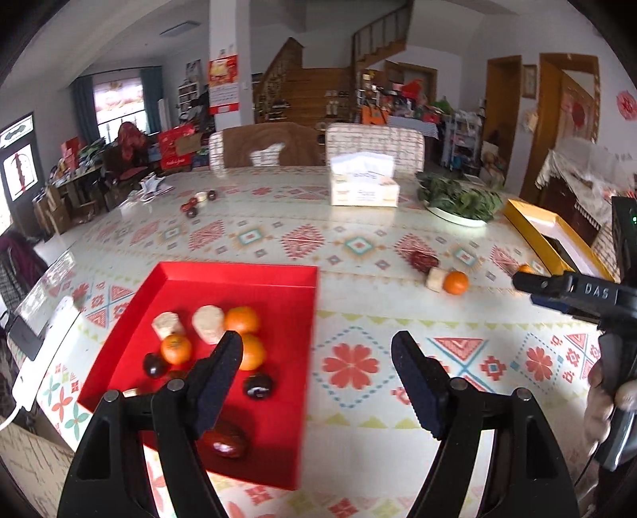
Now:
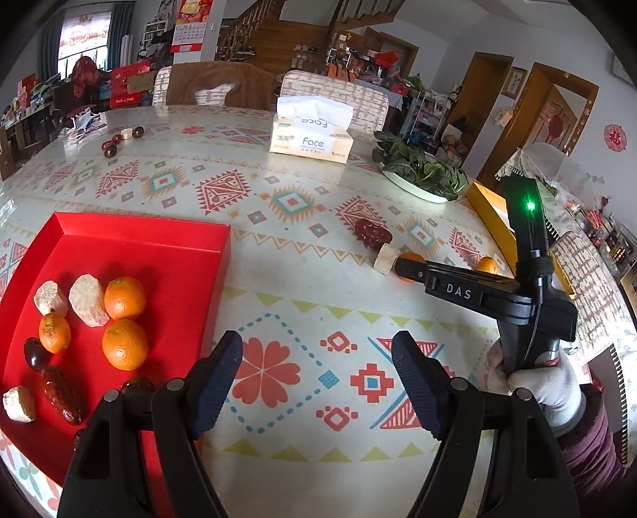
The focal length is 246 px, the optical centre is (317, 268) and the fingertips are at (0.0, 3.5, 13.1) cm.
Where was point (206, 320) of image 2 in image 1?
[309, 333]
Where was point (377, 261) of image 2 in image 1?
[429, 282]
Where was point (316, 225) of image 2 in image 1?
[380, 261]
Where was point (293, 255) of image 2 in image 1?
[366, 285]
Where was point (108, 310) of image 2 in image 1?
[231, 329]
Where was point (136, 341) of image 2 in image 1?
[257, 348]
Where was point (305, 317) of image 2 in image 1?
[380, 327]
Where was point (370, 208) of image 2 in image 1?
[421, 242]
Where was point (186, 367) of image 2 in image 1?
[295, 365]
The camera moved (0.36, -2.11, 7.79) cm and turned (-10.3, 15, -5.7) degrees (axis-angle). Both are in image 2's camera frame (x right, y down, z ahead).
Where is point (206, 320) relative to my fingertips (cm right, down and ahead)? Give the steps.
Match in image 1: (309, 333)
Lens distortion: too large to triangulate
Depth by eye ~ 14.0 cm
Right of the camera ~ -7.0 cm
Down from the camera ~ 3.2 cm
Offset = (right, down, depth) - fingertips = (-7.0, 3.2, 14.0) - (0.0, 3.5, 13.1) = (-7.0, -0.3, 0.9) cm
Between the fingers? no
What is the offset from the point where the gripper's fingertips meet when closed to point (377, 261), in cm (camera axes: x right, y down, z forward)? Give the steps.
Match in image 1: (429, 282)
Lens distortion: too large to triangulate
Depth by eye ~ 24.2 cm
Right of the camera = (x - centre x) * depth / focal length = (377 - 317) * 24.2 / 246 = 5.9 cm
Down from the camera = (y - centre y) * depth / focal length = (261 - 268) * 24.2 / 246 = -0.7 cm
Offset = (right, down, depth) - fingertips = (5.9, -0.7, 24.2) - (0.0, 3.5, 13.1) = (5.9, -4.2, 11.1) cm
Between the fingers? no
